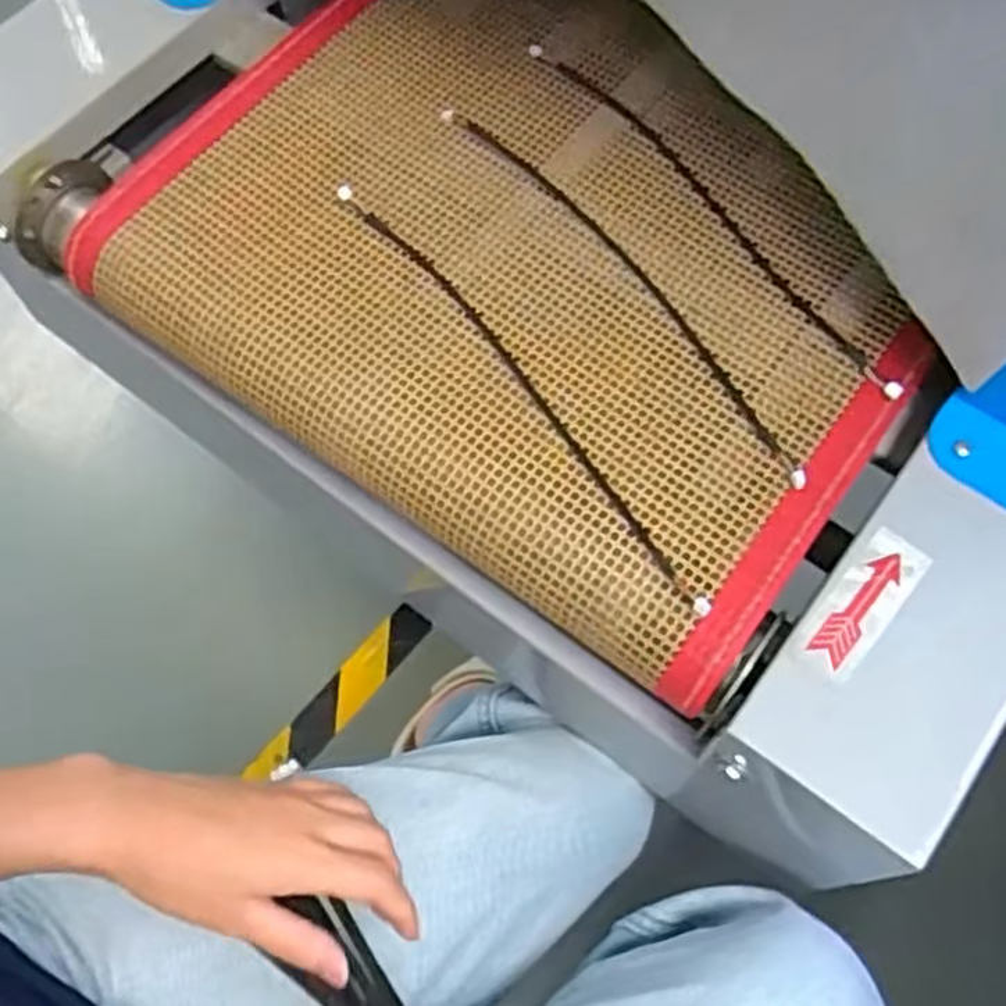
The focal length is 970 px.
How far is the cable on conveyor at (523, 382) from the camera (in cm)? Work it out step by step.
Edges: (343, 183), (711, 609)
Real size ≈ 26.5 cm
Size in pixels = √((711 - 343)² + (609 - 183)²) = 563 px
Distance = focal length × real size / size in pixels = 970 × 26.5 / 563 = 45.7 cm
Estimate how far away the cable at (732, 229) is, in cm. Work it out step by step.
Edges: (539, 45), (903, 394)
Real size ≈ 26.2 cm
Size in pixels = √((903 - 539)² + (394 - 45)²) = 504 px
Distance = focal length × real size / size in pixels = 970 × 26.2 / 504 = 50.4 cm
